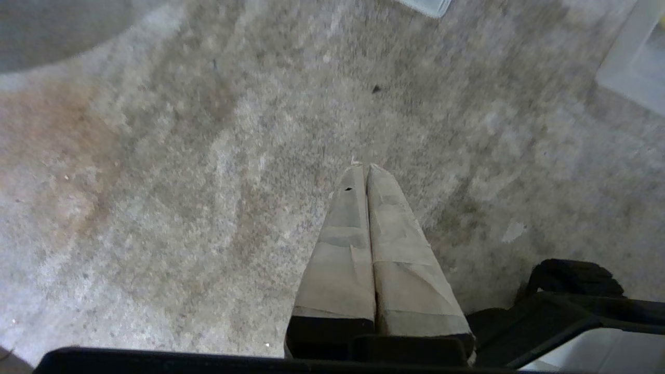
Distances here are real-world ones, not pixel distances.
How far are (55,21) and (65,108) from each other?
130 millimetres

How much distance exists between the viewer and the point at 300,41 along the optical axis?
1.672 ft

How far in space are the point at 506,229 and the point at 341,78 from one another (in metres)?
0.355

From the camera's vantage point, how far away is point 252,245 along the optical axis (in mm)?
550

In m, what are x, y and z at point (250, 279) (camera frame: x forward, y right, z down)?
(0.557, -0.136, 0.143)

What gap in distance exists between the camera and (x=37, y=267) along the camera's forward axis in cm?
56.7

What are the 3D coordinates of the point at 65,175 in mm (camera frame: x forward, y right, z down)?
(543, -433, -30)

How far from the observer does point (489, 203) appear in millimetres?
534

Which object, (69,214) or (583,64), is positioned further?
(69,214)

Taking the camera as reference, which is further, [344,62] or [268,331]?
[268,331]

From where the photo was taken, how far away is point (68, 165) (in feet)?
1.775

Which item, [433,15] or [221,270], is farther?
[221,270]

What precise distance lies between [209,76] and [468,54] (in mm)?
397

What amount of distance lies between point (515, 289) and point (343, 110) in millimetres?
404

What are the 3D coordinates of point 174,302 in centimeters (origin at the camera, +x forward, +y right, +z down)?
(56.6, -26.6, 18.3)

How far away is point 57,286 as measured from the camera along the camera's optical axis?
0.570m

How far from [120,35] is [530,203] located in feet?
2.270

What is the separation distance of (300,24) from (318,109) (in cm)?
12.9

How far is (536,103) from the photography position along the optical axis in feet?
1.681

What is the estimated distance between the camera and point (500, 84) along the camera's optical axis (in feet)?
1.674

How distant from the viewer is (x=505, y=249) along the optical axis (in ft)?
1.780
